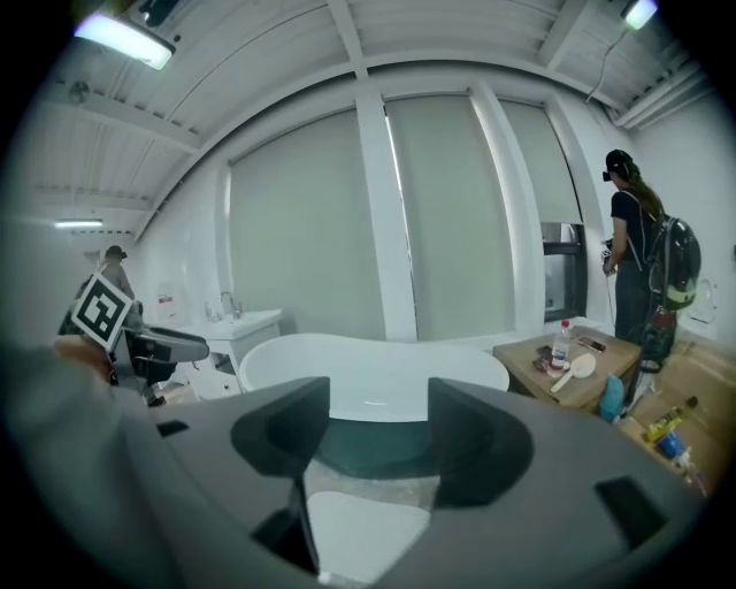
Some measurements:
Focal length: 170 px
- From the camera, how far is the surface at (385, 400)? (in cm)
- 100.9 cm
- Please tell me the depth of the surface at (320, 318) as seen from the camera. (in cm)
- 140.6 cm
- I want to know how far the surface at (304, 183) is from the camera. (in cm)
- 128.7 cm
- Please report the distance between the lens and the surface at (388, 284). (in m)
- 1.117 m
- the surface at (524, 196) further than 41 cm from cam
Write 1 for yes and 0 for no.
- 1
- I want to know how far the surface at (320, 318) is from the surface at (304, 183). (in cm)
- 116.9 cm
